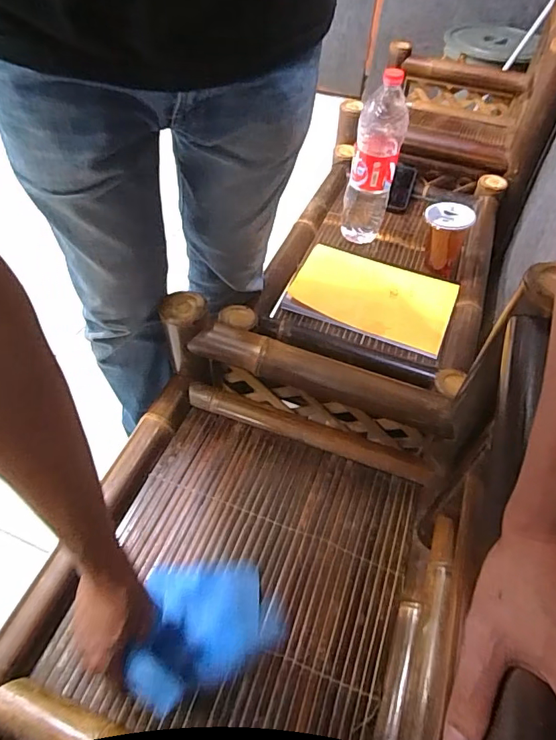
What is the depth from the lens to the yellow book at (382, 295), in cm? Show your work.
Edge pixels: (297, 272), (449, 323)
Actual span across the view ≈ 30.6 cm
Span in pixels = √((449 - 297)² + (323 - 272)²) = 160 px
Focal length ≈ 470 px
Distance from the camera = focal length · actual span / span in pixels = 470 · 30.6 / 160 = 89.9 cm
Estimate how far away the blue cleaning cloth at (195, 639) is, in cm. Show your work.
Edge pixels: (132, 648), (274, 647)
Actual span across the view ≈ 15.8 cm
Span in pixels = √((274 - 132)² + (648 - 647)²) = 142 px
Distance from the camera = focal length · actual span / span in pixels = 470 · 15.8 / 142 = 52.3 cm
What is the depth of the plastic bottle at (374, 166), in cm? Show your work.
Edge pixels: (394, 68), (359, 244)
Actual span across the view ≈ 35.0 cm
Span in pixels = √((394 - 359)² + (244 - 68)²) = 179 px
Distance from the camera = focal length · actual span / span in pixels = 470 · 35.0 / 179 = 91.9 cm
